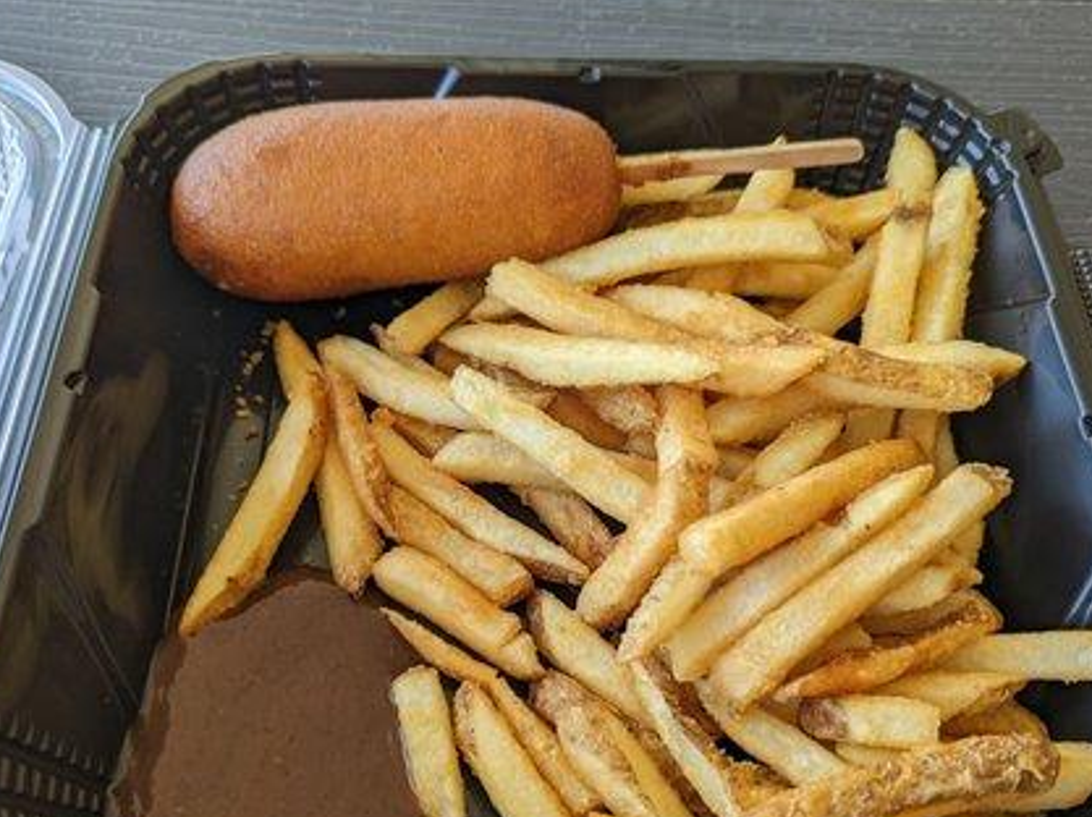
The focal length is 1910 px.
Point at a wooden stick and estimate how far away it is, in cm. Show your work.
Location: (739, 161)
Edges: (621, 171), (862, 150)
Size in pixels = √((862 − 621)² + (171 − 150)²) = 242 px
Actual size ≈ 5.1 cm
Distance from the camera = focal length × actual size / size in pixels = 1910 × 5.1 / 242 = 40.3 cm
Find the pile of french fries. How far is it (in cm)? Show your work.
Location: (692, 548)
Edges: (284, 328), (1061, 807)
Size in pixels = √((1061 − 284)² + (807 − 328)²) = 913 px
Actual size ≈ 17.1 cm
Distance from the camera = focal length × actual size / size in pixels = 1910 × 17.1 / 913 = 35.8 cm
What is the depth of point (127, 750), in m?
0.364
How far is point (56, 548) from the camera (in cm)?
35.0
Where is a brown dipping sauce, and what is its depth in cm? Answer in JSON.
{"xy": [286, 773], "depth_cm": 36.2}
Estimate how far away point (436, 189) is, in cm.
39.3
